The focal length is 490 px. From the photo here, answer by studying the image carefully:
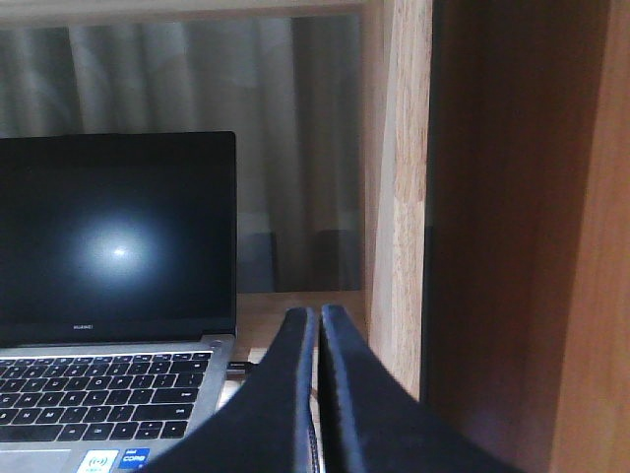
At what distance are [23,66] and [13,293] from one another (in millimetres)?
318

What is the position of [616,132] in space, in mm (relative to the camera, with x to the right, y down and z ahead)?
(192, -58, 315)

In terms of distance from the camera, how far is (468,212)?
0.610 meters

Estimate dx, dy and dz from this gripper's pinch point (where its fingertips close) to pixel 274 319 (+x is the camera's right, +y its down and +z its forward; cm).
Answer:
(-4.7, 7.9, 42.9)

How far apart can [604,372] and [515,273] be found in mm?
150

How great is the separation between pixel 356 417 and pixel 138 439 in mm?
346

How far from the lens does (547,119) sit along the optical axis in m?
0.399

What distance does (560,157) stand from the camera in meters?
0.375

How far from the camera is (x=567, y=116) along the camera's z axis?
0.369m

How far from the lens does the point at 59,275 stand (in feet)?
1.673

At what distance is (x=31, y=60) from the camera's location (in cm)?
64.9

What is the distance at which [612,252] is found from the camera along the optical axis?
292 mm

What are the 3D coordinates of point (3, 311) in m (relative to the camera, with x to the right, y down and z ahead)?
(-0.322, 0.091, 0.507)

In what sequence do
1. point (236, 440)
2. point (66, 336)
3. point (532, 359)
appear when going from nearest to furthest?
point (236, 440) < point (532, 359) < point (66, 336)

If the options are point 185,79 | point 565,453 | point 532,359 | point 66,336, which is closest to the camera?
point 565,453

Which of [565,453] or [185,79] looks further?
[185,79]

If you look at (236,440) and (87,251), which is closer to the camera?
(236,440)

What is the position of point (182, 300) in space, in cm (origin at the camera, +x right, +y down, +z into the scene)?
(-13.7, 7.9, 50.4)

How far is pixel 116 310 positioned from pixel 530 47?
48.0 centimetres

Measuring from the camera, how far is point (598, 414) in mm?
303

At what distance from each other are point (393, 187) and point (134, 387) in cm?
29.9

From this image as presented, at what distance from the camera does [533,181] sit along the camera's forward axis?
42.1cm

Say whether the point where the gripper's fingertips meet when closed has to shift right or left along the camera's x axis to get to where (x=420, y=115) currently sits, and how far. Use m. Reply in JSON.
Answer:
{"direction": "right", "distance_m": 0.053}

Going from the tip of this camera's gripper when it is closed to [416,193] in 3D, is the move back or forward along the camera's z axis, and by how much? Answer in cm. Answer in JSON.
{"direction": "forward", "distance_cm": 14.2}

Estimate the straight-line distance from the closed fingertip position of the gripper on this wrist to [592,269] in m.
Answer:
0.252

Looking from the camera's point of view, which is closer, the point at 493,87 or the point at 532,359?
the point at 532,359

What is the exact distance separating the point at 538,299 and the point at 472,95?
295mm
